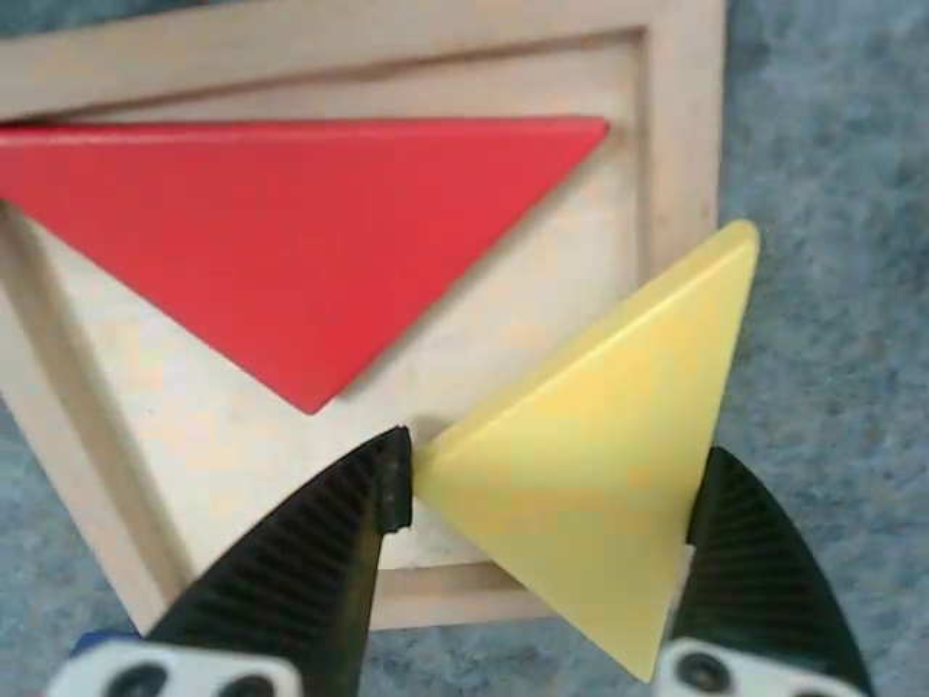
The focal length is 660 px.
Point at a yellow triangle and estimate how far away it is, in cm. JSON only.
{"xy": [595, 452], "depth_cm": 11.1}
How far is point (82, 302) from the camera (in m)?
0.13
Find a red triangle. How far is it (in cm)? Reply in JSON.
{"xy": [307, 234], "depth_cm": 11.5}
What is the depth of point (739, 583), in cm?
9.1
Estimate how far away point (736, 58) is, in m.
0.10
